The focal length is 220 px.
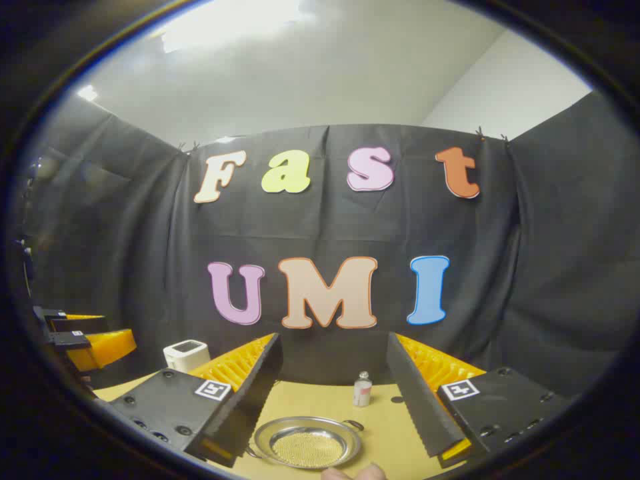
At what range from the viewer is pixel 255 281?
803 millimetres

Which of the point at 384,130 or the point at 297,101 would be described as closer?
the point at 384,130

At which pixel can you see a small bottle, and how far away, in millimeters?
[362,389], 533 millimeters

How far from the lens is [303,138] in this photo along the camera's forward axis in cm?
89.1

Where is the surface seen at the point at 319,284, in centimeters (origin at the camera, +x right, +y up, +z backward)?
(-0.5, -18.4, -76.5)

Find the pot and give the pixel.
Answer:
(309, 443)

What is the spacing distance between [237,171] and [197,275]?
0.56 meters

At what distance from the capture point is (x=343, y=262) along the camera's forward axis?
2.519 feet

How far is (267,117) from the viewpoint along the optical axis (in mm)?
1479

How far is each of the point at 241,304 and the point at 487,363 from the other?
1.14m

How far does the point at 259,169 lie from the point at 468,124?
4.443 ft

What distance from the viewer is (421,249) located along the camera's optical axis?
72.8 centimetres

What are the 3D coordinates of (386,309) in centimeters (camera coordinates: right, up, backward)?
(24.1, -29.1, -71.8)

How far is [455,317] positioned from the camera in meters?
0.66

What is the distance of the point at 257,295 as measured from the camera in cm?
79.4

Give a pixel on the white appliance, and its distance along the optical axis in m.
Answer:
(187, 354), 0.609 m

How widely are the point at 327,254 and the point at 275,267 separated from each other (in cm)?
20.7

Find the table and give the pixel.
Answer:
[390,433]

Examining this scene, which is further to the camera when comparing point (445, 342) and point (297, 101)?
point (297, 101)

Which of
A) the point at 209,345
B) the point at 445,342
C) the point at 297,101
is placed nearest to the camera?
the point at 445,342

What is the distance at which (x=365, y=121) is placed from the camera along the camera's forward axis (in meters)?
1.59
